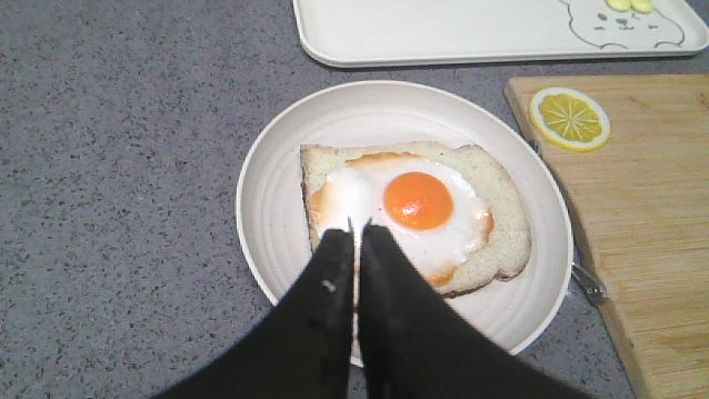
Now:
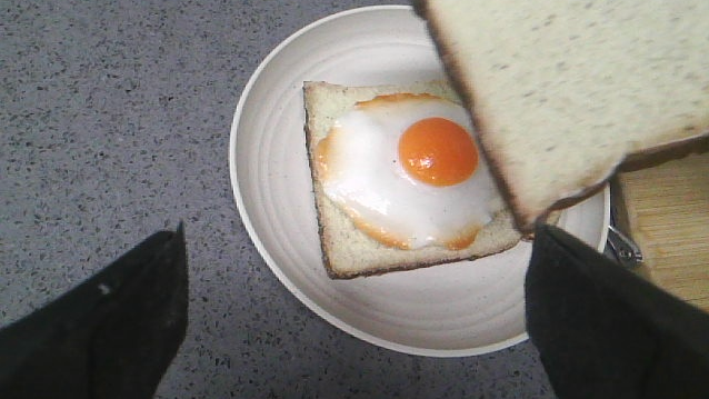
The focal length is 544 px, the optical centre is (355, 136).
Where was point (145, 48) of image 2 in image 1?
[164, 121]
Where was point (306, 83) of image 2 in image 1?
[302, 146]
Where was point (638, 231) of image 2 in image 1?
[602, 269]
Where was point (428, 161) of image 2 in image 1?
[409, 209]
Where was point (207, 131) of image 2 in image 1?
[216, 190]
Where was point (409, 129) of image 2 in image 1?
[392, 182]
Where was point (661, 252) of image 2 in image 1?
[624, 288]
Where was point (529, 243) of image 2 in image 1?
[504, 283]
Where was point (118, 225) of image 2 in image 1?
[137, 271]
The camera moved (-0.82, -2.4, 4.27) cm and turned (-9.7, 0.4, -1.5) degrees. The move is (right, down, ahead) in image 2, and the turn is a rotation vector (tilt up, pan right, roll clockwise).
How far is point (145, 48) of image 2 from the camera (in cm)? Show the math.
Match in image 1: (164, 121)
Lens distortion: small
Corrected for the turn = (164, 121) rotated by (9.7, -0.4, 1.5) degrees = (158, 22)
Parallax in y = 22 - 48 = -26 px
Pixels from centre = 22 - 136 = -114 px
Depth = (focal length * move down - pixels from centre * move ahead) / parallax = (544 * (-2.4) - (-114) * 4.27) / (-26) = (-1305.6 - (-486.78)) / (-26) = -818.82 / (-26) = 31.5 cm
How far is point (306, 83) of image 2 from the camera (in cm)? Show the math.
Match in image 1: (302, 146)
Lens distortion: small
Corrected for the turn = (302, 146) rotated by (9.7, -0.4, 1.5) degrees = (298, 52)
Parallax in y = 52 - 83 = -31 px
Pixels from centre = 52 - 136 = -84 px
Depth = (focal length * move down - pixels from centre * move ahead) / parallax = (544 * (-2.4) - (-84) * 4.27) / (-31) = (-1305.6 - (-358.68)) / (-31) = -946.92 / (-31) = 30.5 cm
